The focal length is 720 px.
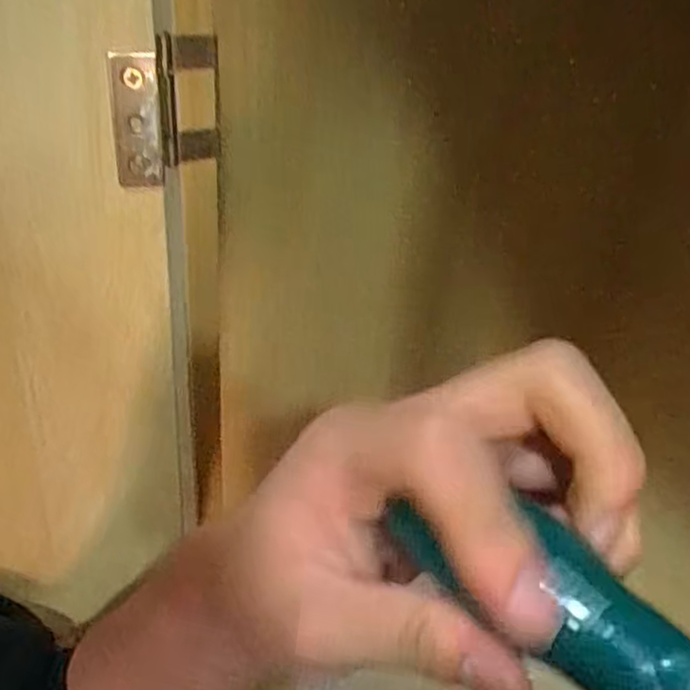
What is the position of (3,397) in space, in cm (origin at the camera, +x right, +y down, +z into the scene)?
(-15.2, 2.3, 32.1)

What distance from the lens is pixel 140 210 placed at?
0.289 metres

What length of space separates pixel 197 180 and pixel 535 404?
0.206 meters

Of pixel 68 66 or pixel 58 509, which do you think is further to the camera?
pixel 58 509

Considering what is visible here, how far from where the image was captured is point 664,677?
0.137m

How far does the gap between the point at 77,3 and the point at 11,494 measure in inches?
8.85

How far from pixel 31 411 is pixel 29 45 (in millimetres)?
160

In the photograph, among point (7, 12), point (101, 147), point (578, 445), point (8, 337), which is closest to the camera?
point (578, 445)

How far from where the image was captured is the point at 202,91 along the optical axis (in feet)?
0.981

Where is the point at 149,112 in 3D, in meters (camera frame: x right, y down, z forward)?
(-0.074, -0.088, 0.274)

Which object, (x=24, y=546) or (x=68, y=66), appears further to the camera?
(x=24, y=546)

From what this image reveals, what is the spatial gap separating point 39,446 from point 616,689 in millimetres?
279

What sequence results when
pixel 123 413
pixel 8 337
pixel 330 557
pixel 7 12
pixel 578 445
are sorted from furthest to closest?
1. pixel 123 413
2. pixel 8 337
3. pixel 7 12
4. pixel 330 557
5. pixel 578 445

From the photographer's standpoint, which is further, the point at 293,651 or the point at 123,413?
the point at 123,413

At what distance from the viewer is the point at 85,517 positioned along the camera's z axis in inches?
14.46

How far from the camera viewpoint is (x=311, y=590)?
0.181 meters

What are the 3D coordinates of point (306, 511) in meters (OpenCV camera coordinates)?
(-0.009, 0.041, 0.179)

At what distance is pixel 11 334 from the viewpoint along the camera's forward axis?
1.003 feet

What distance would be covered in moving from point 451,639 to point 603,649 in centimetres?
3.4

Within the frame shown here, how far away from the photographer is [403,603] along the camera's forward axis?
172 millimetres

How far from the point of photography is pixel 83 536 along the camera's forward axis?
0.372 m

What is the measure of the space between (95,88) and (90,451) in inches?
6.83

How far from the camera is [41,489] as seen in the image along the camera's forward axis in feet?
1.147
